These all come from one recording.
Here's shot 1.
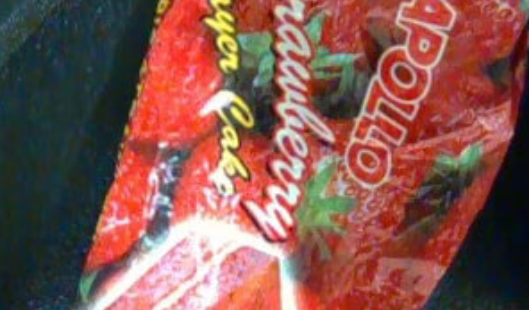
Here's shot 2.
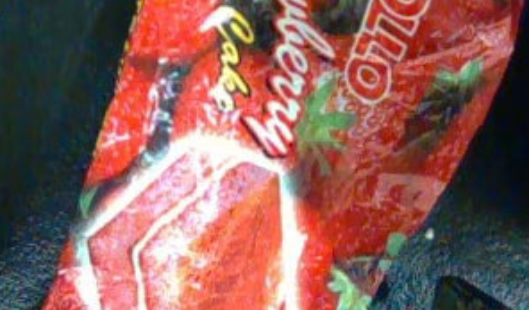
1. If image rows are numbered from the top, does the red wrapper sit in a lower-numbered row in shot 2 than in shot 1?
Yes
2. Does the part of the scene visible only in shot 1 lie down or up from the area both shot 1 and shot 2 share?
Up
